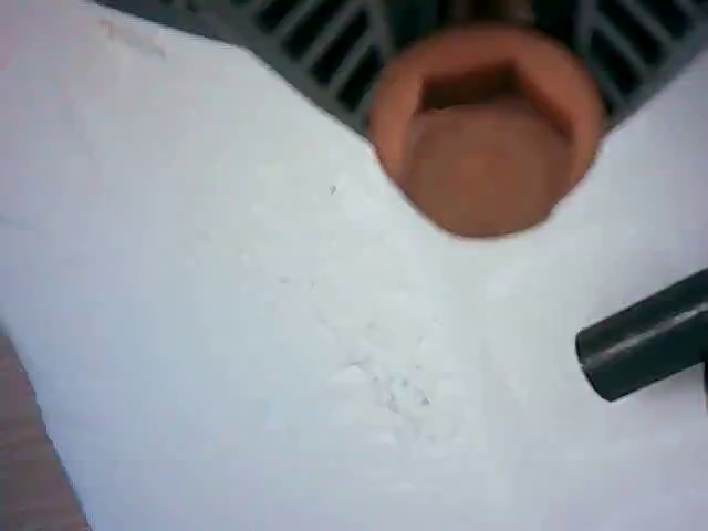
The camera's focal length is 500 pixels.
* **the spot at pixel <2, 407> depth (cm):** 21.2
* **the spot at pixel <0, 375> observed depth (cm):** 21.6
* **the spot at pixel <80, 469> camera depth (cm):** 20.9
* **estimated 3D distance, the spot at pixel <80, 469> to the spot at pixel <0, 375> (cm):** 5.4
